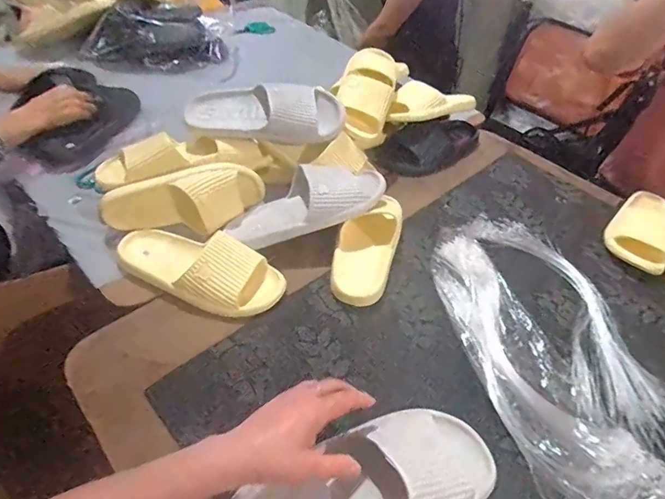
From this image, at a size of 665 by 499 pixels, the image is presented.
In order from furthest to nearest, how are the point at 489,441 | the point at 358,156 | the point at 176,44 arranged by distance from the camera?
1. the point at 176,44
2. the point at 358,156
3. the point at 489,441

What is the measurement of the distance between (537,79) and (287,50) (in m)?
1.454

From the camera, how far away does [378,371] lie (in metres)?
0.584

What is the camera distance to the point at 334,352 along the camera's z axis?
59.7 centimetres

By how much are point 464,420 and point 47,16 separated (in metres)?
1.228

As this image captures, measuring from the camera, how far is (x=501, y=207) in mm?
842

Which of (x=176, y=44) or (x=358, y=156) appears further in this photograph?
(x=176, y=44)

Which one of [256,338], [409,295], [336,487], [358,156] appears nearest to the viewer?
[336,487]

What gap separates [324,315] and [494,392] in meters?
0.246

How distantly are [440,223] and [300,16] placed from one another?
1.423 m

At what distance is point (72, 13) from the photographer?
1014 mm

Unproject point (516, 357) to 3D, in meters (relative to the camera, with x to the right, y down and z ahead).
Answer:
(0.254, 0.148, 0.609)

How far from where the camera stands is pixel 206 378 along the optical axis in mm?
553

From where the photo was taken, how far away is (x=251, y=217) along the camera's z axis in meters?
0.714

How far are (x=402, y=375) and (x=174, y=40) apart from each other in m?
0.952

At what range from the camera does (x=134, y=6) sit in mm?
1017

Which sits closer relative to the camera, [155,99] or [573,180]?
[573,180]

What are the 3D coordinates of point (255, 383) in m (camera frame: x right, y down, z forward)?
(-0.096, 0.168, 0.553)

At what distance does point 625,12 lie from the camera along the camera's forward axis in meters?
0.765

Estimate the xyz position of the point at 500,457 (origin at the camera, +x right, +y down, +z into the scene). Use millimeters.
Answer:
(196, 243, 519)

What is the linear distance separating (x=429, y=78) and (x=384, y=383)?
1.209 m

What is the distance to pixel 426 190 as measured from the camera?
857 mm

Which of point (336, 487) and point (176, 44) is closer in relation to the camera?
point (336, 487)
